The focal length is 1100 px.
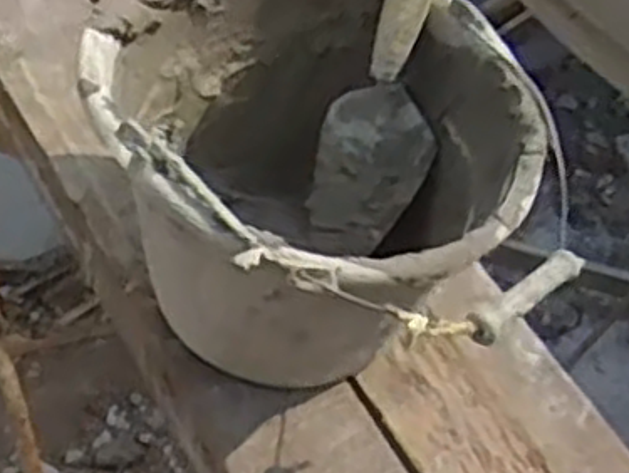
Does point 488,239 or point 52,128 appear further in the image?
point 52,128

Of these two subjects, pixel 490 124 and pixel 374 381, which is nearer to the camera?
pixel 490 124

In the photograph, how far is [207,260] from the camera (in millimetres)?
643

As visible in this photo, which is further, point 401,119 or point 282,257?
point 401,119

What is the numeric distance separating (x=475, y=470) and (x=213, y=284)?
9.38 inches

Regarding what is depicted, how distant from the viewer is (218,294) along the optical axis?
66.9 cm

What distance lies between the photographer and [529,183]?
0.642 meters

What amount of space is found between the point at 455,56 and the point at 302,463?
0.294 metres

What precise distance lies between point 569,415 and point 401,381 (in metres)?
0.125

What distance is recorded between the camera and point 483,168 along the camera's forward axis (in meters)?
0.721

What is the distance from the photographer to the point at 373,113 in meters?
0.795

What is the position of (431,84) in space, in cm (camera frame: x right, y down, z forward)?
(8.2, -10.6, 76.9)

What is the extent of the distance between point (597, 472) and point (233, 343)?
274 mm

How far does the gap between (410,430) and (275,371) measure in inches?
4.10

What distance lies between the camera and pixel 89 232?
0.850m

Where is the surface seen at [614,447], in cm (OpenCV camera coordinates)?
(21.6, 15.1, 78.3)

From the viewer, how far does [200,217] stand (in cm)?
59.5

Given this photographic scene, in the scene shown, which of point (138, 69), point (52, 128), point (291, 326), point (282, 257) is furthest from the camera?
point (52, 128)

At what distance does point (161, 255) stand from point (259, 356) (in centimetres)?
10.0

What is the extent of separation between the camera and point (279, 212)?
83.8 cm

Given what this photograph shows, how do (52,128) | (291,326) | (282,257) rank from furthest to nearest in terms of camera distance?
1. (52,128)
2. (291,326)
3. (282,257)

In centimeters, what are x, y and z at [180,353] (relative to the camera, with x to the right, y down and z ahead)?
(-9.7, 8.4, 78.5)

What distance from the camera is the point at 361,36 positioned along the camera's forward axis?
0.800 m
